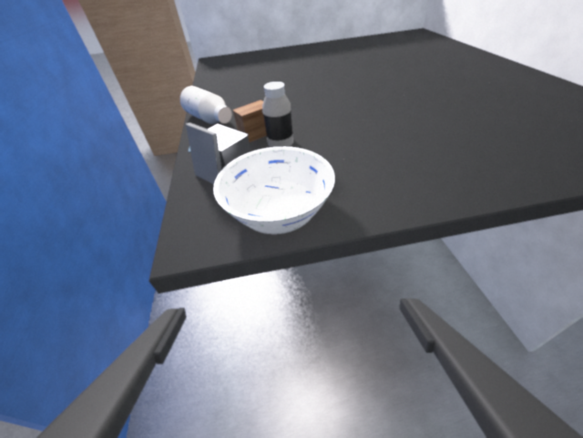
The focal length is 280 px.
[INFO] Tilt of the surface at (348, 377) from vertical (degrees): 90 deg
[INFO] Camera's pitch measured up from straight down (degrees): 46 deg
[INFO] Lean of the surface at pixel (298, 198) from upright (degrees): 90 deg
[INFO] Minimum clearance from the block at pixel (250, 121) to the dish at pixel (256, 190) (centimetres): 11.1 centimetres
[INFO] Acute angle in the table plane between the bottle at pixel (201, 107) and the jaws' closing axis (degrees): 47 deg
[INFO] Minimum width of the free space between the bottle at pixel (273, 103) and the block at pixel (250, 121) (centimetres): 1.5 centimetres
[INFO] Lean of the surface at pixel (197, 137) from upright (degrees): 11 deg
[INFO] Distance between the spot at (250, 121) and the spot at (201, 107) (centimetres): 11.7 centimetres
